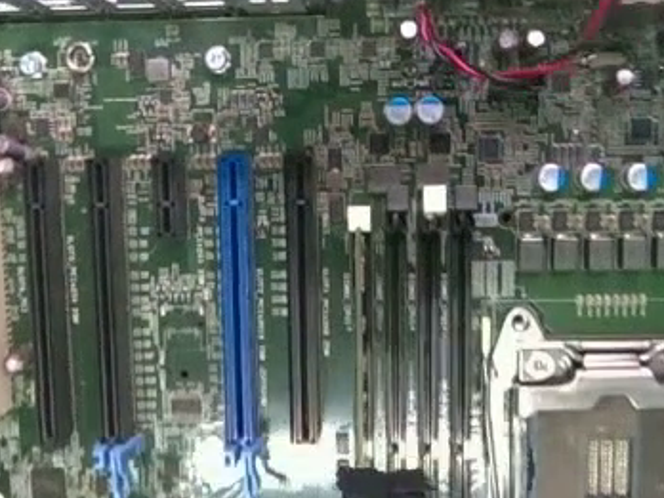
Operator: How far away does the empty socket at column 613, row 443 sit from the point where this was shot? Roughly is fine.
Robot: 23 cm
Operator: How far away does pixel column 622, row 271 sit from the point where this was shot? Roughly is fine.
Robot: 23 cm
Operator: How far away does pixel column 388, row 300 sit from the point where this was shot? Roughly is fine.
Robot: 24 cm
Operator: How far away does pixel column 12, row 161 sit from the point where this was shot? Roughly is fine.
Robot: 23 cm
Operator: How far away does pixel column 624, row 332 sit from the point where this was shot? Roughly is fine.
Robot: 23 cm
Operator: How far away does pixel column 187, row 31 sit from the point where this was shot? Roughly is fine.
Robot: 23 cm
